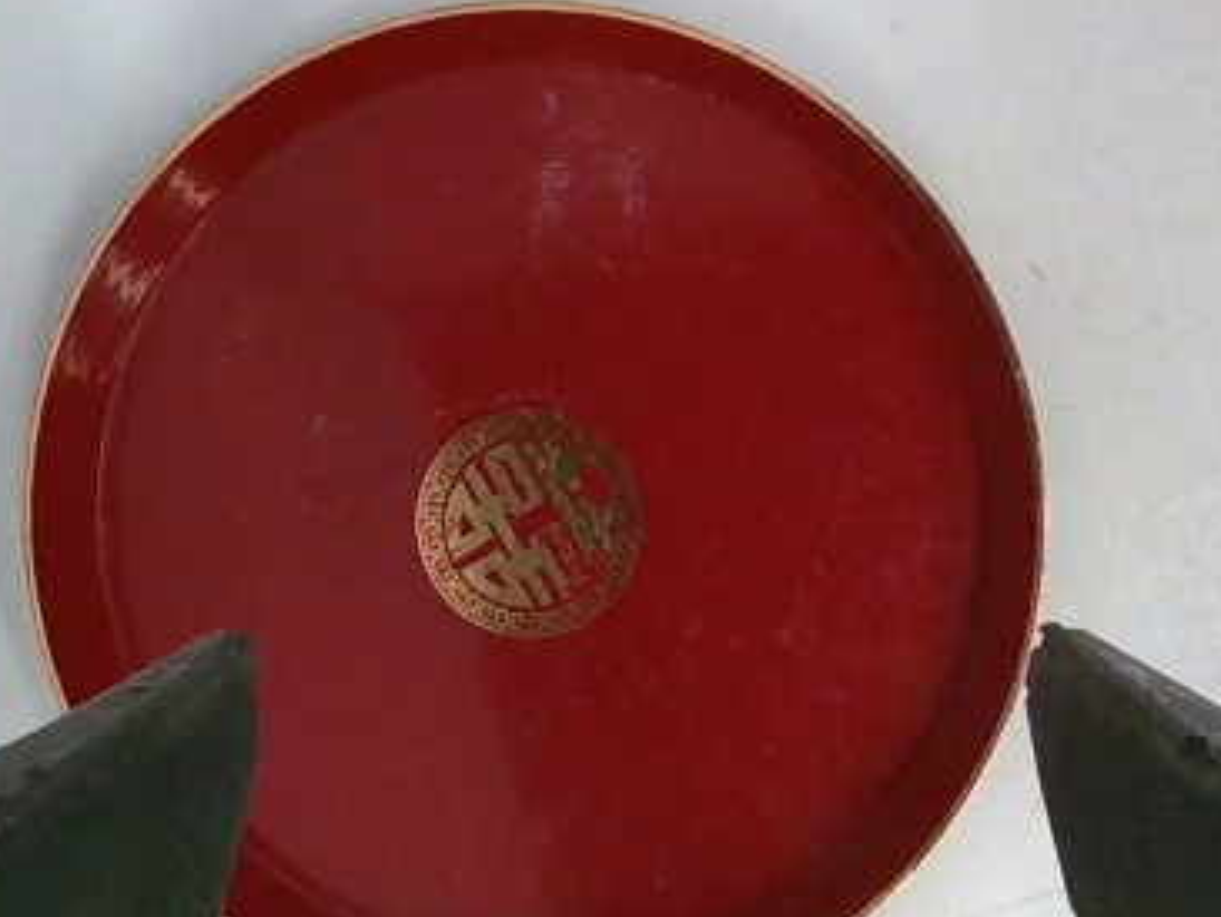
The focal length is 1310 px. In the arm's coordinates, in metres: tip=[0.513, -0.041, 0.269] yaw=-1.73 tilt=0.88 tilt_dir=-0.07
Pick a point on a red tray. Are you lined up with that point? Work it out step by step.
Red tray: at (684, 195)
Spot straight below the gripper: (747, 559)
Error right in the image ≈ -0.018 m
Error up in the image ≈ 0.110 m
Image right, in the arm's axes = (cos(yaw), sin(yaw)) = (cos(-1.73), sin(-1.73)) = (-0.159, -0.987)
Image up, in the arm's axes = (-sin(yaw), cos(yaw)) = (0.987, -0.159)
Move = error right × image right + error up × image up = -0.018 × (-0.159, -0.987) + 0.110 × (0.987, -0.159) = (0.111, 0.000) m
Target = tip + move = (0.513, -0.041) + (0.111, 0.000) = (0.624, -0.041) m
Length of the move = √(0.111² + 0.000²) = 0.111 m
Lined up (within 0.02 m)? 0.111 ≥ 0.02, so no
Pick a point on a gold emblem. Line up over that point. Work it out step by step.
Gold emblem: at (533, 520)
Spot straight below the gripper: (747, 559)
Error right in the image ≈ -0.066 m
Error up in the image ≈ 0.012 m
Image right, in the arm's axes = (cos(yaw), sin(yaw)) = (cos(-1.73), sin(-1.73)) = (-0.159, -0.987)
Image up, in the arm's axes = (-sin(yaw), cos(yaw)) = (0.987, -0.159)
Move = error right × image right + error up × image up = -0.066 × (-0.159, -0.987) + 0.012 × (0.987, -0.159) = (0.022, 0.063) m
Target = tip + move = (0.513, -0.041) + (0.022, 0.063) = (0.535, 0.022) m
Length of the move = √(0.022² + 0.063²) = 0.067 m
Lined up before the move (within 0.02 m)? 0.067 ≥ 0.02, so no
